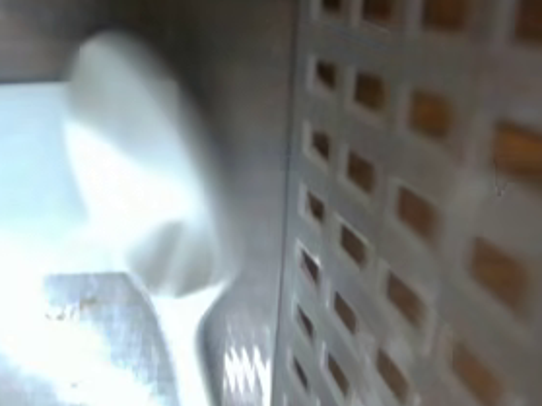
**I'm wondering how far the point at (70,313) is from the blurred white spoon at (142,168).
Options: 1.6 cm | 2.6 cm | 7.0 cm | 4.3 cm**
4.3 cm

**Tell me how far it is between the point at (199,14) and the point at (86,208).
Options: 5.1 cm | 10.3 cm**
5.1 cm

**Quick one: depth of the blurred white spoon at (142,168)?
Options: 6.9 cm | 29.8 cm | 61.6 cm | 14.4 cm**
14.4 cm

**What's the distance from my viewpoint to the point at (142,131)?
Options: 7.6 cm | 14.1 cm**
14.1 cm

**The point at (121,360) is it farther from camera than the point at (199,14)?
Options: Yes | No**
Yes

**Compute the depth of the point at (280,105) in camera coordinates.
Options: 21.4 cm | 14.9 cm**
14.9 cm

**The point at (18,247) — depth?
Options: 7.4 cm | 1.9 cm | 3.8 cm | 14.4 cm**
14.4 cm

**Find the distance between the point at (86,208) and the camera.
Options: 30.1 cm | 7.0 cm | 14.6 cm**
14.6 cm

